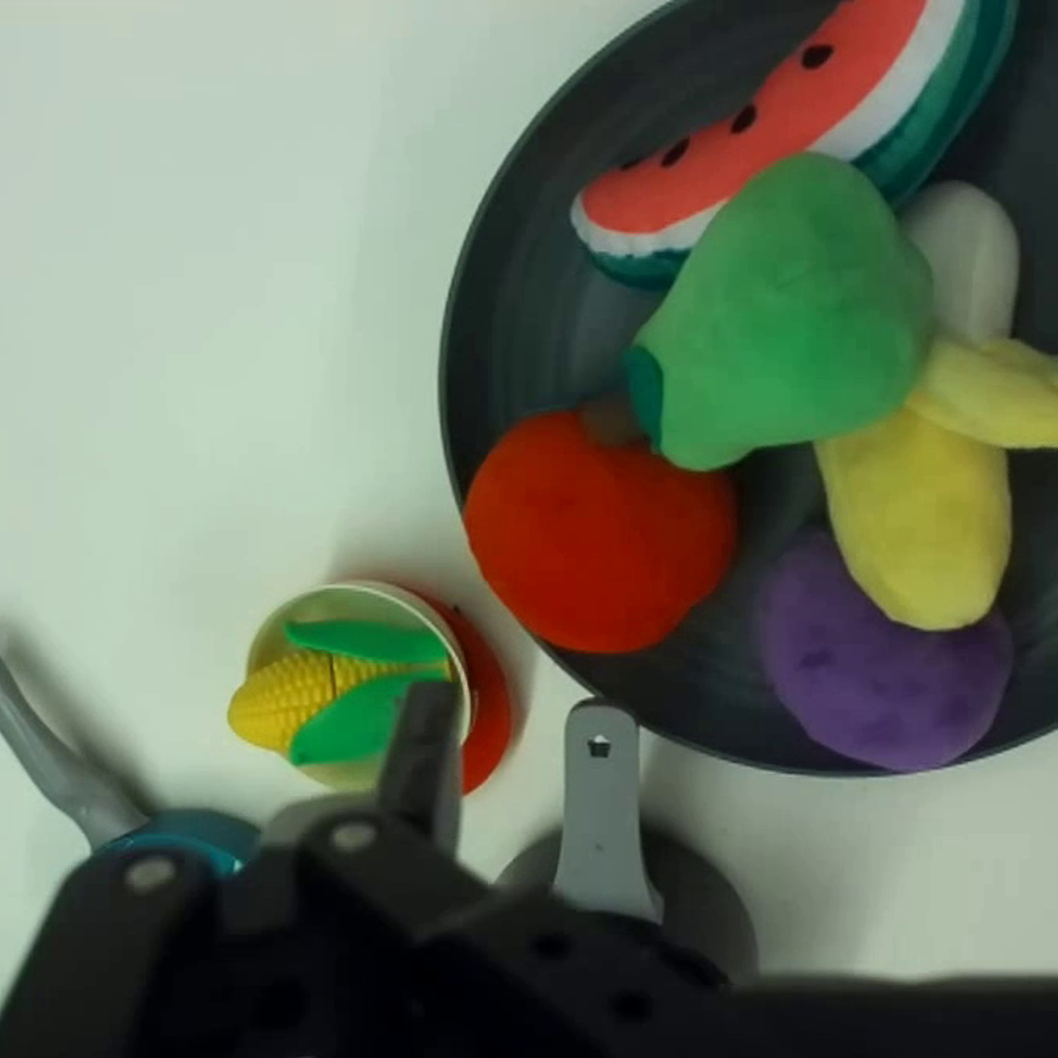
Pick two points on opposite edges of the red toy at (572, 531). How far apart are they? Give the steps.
Physical size ≈ 7.9 cm
Edges: (470, 487), (711, 592)
Apparent size = √((711 - 470)² + (592 - 487)²) = 263 px
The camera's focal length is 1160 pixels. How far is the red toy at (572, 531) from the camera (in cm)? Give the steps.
Depth = focal length × physical size / apparent size = 1160 × 7.9 / 263 = 34.8 cm
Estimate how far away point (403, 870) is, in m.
0.110
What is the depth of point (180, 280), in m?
0.407
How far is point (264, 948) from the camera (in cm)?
11.2
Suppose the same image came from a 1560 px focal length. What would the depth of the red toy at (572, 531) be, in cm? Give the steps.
Depth = focal length × physical size / apparent size = 1560 × 7.9 / 263 = 46.9 cm
